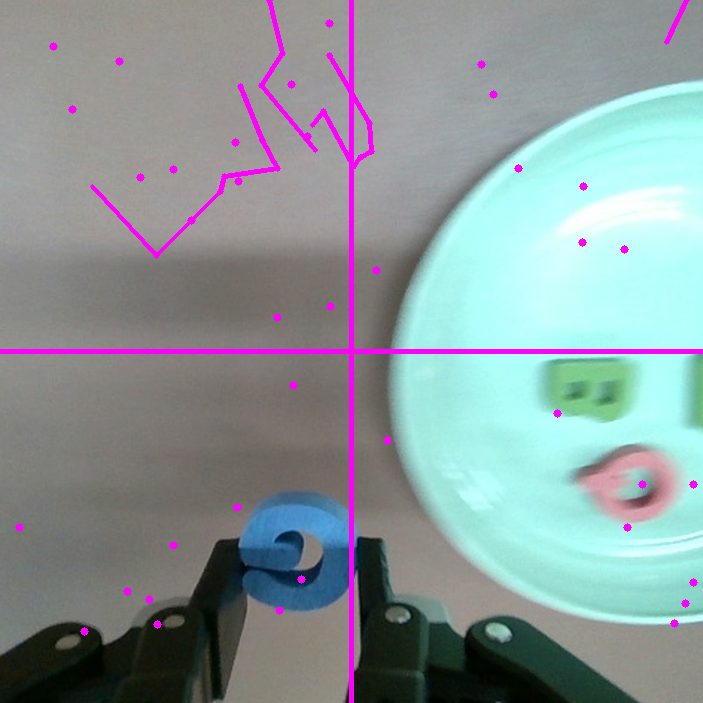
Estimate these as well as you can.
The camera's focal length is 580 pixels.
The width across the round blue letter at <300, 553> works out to 0.03 metres.
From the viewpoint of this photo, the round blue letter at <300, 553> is 0.15 metres away.
